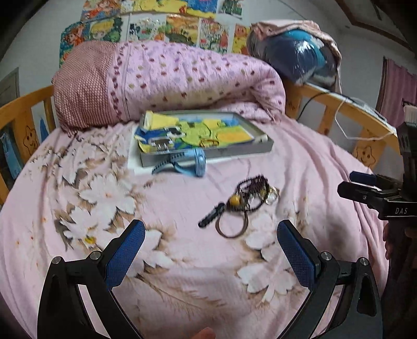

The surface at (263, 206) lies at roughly 11 inches from the camera.
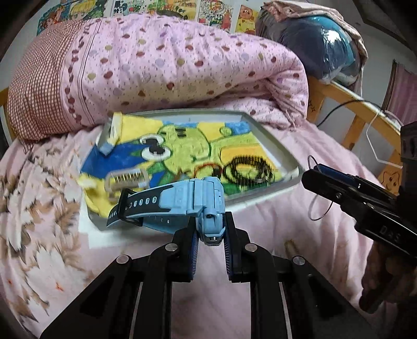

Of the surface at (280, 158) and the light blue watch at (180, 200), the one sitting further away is the surface at (280, 158).
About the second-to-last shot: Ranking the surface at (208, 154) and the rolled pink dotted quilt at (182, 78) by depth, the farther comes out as the rolled pink dotted quilt at (182, 78).
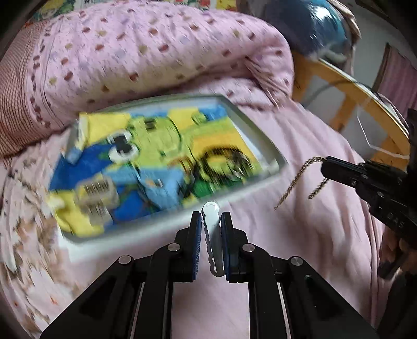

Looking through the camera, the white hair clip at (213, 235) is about 4 inches away.
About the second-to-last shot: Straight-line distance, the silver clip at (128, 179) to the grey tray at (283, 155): 11 inches.
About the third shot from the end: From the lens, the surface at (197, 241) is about 8 inches away.
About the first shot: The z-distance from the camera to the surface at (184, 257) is 7 inches.
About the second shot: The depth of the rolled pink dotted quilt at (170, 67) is 10 inches.
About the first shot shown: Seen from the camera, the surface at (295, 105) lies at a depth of 25 inches.
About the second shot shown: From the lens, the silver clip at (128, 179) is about 7 inches away.
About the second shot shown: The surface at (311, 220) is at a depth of 9 inches.
